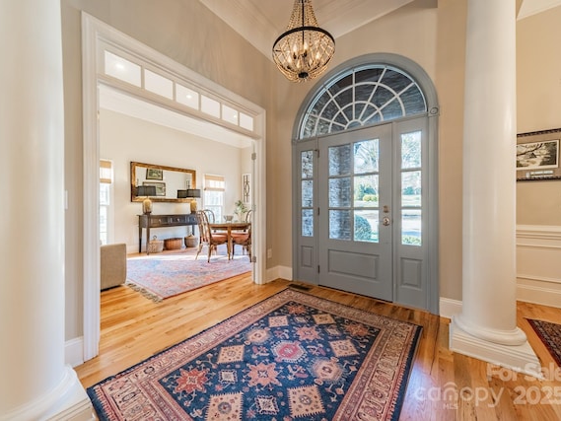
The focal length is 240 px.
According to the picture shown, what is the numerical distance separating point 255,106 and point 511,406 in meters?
3.43

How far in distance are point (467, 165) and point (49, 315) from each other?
273 cm

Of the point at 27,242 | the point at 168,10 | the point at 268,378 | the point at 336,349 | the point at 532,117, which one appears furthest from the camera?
the point at 532,117

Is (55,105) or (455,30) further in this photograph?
(455,30)

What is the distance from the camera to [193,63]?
2.43 m

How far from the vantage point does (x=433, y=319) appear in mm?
2339

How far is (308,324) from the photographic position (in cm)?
222

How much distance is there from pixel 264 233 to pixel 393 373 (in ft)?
7.03

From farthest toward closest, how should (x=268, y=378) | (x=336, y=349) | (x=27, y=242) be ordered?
1. (x=336, y=349)
2. (x=268, y=378)
3. (x=27, y=242)

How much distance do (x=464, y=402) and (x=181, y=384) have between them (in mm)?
1625

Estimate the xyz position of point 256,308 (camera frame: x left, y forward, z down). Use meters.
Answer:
(0.26, 2.55, 1.04)

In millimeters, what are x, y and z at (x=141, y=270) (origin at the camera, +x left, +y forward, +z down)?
(2331, 3943, 1005)

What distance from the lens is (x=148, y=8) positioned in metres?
2.05

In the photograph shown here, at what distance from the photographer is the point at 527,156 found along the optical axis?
2.70 meters

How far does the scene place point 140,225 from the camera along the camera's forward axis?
5544 mm

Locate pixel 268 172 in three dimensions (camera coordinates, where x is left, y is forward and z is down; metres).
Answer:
(0.18, 3.47, -0.55)

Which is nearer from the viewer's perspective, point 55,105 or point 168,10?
point 55,105

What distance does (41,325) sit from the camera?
1.03m

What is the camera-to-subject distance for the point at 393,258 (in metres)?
2.71

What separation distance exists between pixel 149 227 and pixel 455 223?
561 centimetres

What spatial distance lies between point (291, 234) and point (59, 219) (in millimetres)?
2686

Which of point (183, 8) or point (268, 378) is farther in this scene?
point (183, 8)

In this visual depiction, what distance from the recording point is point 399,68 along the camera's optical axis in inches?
106
